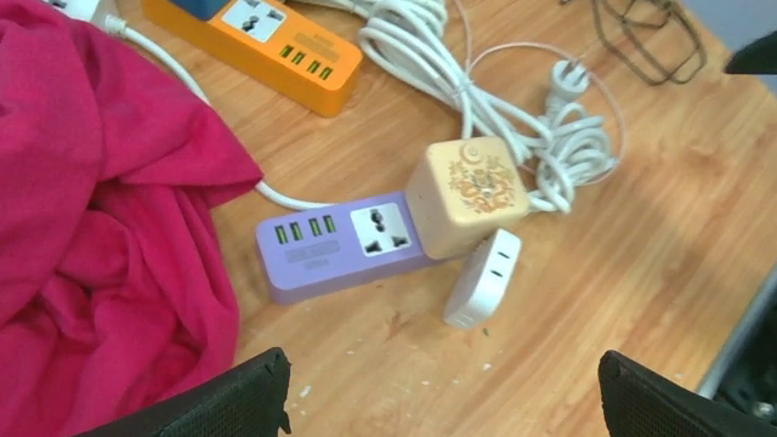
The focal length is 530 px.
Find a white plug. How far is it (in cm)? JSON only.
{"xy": [477, 294], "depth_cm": 29.9}
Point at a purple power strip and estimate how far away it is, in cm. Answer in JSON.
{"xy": [335, 247], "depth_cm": 33.7}
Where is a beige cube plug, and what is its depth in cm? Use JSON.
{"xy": [466, 198], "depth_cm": 30.6}
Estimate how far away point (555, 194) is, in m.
0.388
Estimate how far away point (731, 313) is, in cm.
45.7
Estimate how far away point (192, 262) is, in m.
0.287
